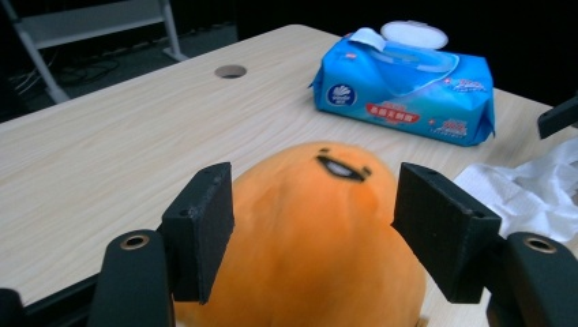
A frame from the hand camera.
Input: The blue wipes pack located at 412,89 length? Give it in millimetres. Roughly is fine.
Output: 187
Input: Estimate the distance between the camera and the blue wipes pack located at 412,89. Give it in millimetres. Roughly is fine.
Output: 321
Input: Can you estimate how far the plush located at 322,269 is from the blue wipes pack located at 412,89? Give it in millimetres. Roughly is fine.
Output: 260
